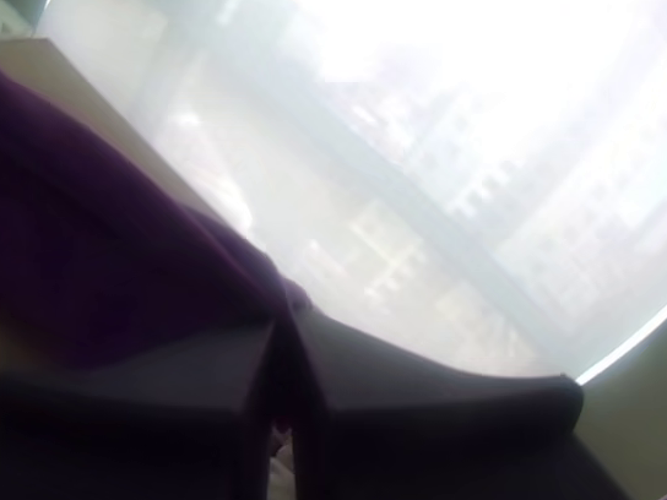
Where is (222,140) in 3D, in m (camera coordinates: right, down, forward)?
(-0.268, -0.265, 0.973)

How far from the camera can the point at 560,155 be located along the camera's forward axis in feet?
2.291

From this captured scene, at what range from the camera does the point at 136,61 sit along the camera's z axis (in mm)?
982

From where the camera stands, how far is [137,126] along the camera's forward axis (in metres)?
1.050

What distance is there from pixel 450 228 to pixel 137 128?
863 millimetres

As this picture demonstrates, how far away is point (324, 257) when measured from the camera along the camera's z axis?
976 mm

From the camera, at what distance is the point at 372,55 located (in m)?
0.769

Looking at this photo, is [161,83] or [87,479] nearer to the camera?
[87,479]

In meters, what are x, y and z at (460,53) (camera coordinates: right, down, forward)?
(0.246, -0.359, 0.702)

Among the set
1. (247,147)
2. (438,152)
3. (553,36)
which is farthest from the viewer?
(247,147)

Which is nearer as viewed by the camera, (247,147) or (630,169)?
(630,169)

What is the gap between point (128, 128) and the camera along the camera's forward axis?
0.761m

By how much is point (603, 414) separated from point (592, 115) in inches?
24.89

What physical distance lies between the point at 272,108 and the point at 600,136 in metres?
0.696

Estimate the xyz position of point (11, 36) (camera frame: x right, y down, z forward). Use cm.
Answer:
(-76.9, -50.3, 69.4)

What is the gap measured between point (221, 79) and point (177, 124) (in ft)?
0.605

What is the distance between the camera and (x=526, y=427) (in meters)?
0.041

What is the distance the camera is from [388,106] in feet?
2.626

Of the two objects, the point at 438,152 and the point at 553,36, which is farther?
the point at 438,152

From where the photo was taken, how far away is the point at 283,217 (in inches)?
38.59

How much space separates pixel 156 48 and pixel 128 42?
11.7 centimetres

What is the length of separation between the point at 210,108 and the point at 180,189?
1.011 feet

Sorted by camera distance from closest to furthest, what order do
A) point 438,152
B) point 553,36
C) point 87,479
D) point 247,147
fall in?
point 87,479 < point 553,36 < point 438,152 < point 247,147
